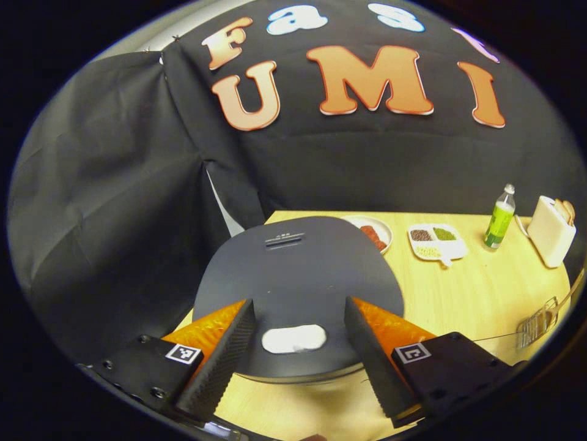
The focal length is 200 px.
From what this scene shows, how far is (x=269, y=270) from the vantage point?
212mm

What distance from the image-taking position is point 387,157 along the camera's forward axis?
53.6 centimetres

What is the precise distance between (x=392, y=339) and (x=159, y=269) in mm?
859

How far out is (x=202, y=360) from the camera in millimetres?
61

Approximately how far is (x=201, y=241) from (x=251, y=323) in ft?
2.918

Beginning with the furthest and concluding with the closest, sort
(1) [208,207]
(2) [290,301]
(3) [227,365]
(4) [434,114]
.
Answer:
1. (1) [208,207]
2. (4) [434,114]
3. (2) [290,301]
4. (3) [227,365]

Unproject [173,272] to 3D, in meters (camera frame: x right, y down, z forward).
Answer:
(-0.540, 0.259, 0.729)

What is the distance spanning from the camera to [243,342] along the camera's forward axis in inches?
4.16

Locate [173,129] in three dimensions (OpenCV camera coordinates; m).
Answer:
(-0.543, -0.469, 0.674)

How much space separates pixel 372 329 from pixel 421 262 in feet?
1.297

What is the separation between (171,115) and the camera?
648 millimetres

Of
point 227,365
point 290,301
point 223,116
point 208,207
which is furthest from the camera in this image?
point 208,207

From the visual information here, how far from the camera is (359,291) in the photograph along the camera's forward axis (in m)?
0.168

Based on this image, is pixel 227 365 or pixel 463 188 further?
pixel 463 188

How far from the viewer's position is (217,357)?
0.219 ft

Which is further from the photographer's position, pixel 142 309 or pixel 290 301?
pixel 142 309

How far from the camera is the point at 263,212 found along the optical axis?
1.026 m

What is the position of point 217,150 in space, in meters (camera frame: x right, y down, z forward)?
(-0.354, -0.370, 0.808)

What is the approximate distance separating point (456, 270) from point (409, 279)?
132mm

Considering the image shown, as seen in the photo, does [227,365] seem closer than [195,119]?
Yes

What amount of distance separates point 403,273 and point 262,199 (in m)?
0.740

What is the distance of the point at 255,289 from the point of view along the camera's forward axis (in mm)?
191

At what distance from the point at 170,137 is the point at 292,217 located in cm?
67.8
